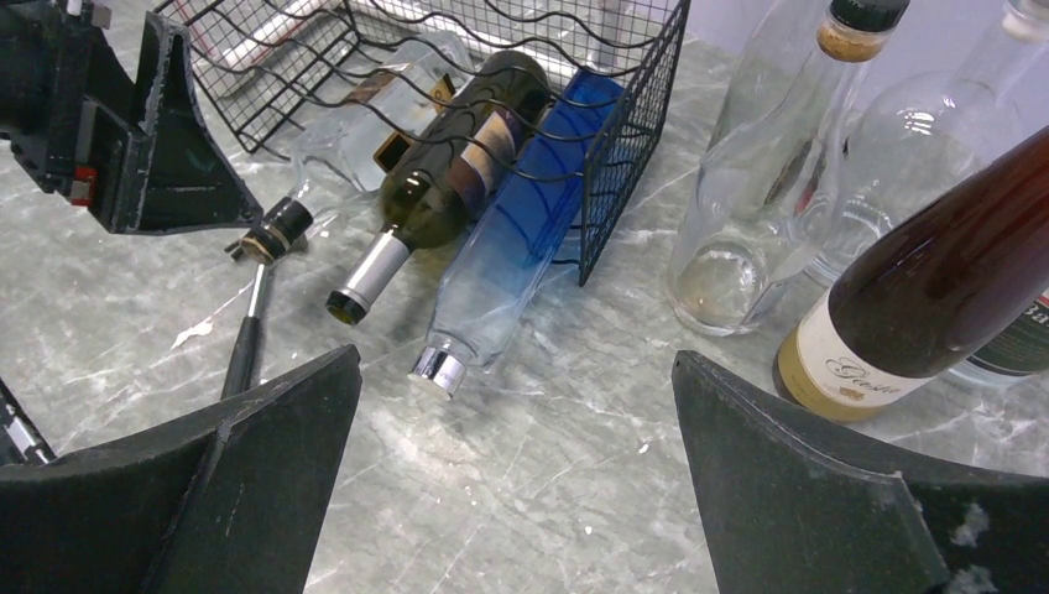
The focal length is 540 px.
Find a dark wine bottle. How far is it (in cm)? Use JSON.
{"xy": [945, 281], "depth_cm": 24.8}
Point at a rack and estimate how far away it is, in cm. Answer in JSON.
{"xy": [286, 52], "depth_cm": 61.1}
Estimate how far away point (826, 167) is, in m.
0.287
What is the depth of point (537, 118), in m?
0.492
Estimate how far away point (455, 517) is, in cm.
36.2
